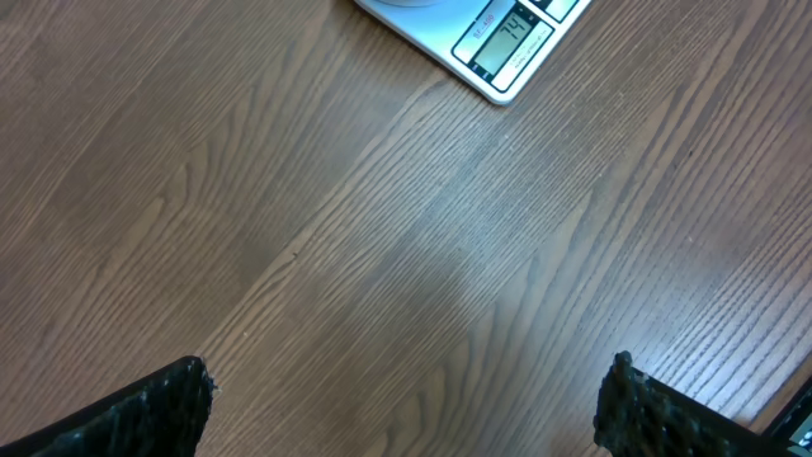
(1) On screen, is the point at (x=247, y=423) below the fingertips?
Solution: Yes
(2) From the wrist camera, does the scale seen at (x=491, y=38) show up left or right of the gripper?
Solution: Right
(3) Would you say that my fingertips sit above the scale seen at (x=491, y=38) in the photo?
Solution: No
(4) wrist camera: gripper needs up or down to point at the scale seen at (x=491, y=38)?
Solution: Up
